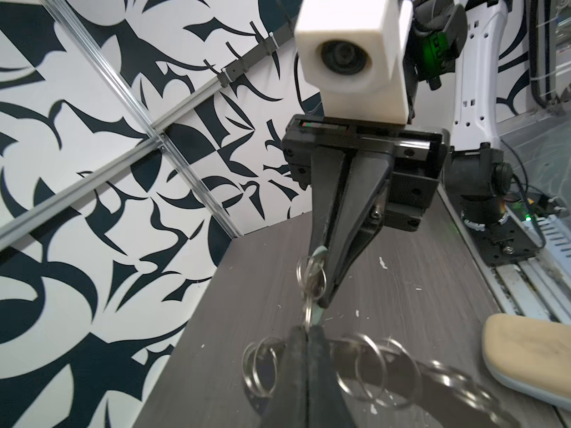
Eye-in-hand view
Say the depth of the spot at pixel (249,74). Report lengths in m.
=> 0.667
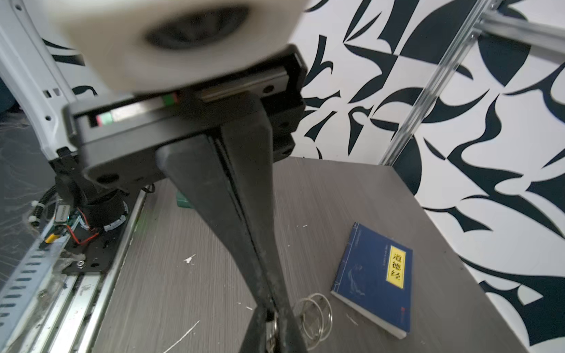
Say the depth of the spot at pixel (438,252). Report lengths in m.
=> 0.551
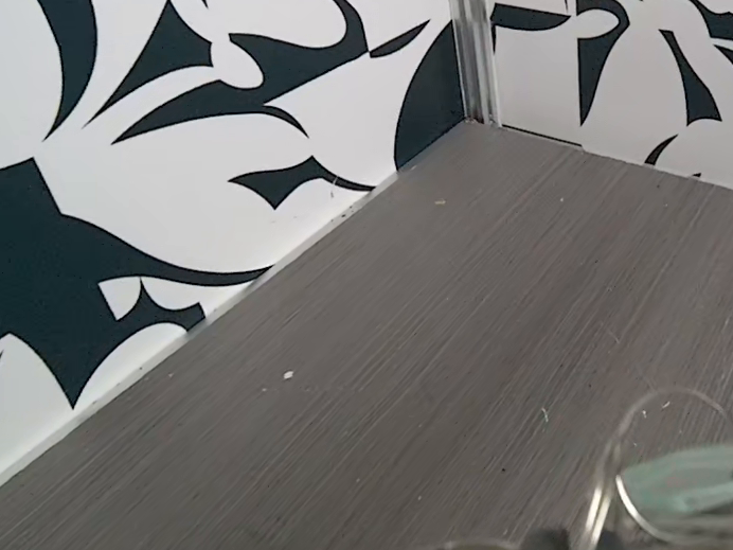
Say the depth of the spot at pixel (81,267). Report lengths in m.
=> 0.644
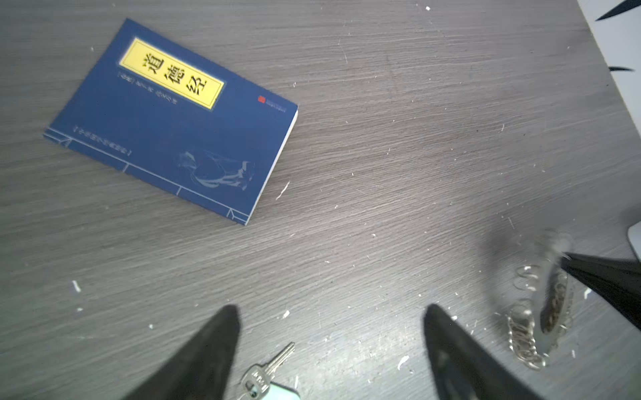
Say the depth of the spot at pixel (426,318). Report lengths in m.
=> 0.095
